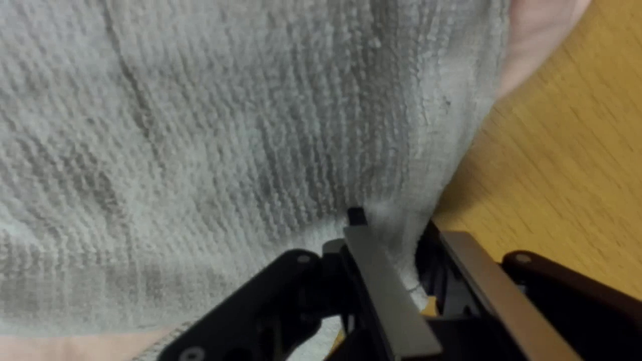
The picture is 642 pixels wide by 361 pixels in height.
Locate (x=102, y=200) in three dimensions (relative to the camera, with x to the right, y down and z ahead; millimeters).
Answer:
(-80, 7, 135)

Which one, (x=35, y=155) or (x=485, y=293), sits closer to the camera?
(x=485, y=293)

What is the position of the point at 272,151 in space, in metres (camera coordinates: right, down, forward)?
(-0.018, -0.011, 0.133)

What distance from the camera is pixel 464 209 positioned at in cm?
17.0

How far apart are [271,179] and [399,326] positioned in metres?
0.075

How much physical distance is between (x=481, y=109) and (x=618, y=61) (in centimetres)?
6.2

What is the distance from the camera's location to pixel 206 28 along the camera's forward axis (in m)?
0.112

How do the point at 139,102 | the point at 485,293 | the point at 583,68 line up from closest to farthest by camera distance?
the point at 485,293 < the point at 139,102 < the point at 583,68

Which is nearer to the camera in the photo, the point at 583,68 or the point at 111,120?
the point at 111,120

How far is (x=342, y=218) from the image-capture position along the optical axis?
0.495ft

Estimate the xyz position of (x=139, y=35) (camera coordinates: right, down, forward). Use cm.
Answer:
(-5.5, -4.4, 11.0)

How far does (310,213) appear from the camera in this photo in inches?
5.85

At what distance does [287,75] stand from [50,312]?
0.138 meters

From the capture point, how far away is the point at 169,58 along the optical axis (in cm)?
11.4

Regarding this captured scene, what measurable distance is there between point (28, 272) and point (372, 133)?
0.144 m

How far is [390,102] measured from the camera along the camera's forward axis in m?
0.129

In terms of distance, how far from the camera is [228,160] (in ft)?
0.430

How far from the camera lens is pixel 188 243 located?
0.147m

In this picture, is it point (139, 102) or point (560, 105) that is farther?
point (560, 105)

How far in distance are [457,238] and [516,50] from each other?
69 mm

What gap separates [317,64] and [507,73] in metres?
0.070

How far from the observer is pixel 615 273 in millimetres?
180

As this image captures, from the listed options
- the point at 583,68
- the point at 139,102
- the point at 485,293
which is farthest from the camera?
the point at 583,68
